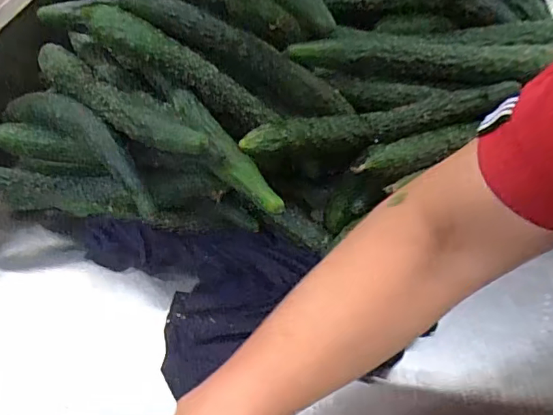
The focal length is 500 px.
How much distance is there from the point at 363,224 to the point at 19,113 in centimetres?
39.3

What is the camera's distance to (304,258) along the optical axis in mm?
524

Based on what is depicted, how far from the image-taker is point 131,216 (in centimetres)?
53.1

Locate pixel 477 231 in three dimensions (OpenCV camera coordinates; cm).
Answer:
(10.9, 1.6, 32.1)

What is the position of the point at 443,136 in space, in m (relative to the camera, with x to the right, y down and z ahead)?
(0.150, -0.064, 0.538)

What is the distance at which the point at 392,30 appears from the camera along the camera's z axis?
2.064 feet

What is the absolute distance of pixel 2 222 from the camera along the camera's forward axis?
0.544 meters

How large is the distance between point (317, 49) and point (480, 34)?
0.608ft

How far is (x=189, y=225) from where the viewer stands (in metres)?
0.530

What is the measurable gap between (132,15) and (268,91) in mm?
150

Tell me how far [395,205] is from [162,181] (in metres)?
0.268

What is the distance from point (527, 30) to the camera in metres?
0.625

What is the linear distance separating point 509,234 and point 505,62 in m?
0.295

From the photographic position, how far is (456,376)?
0.495m

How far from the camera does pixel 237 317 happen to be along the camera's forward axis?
1.650ft

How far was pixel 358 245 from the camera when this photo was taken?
32.4cm

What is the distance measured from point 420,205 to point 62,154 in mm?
348

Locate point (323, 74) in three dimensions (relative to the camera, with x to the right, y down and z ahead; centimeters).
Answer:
(4.0, -13.2, 55.0)
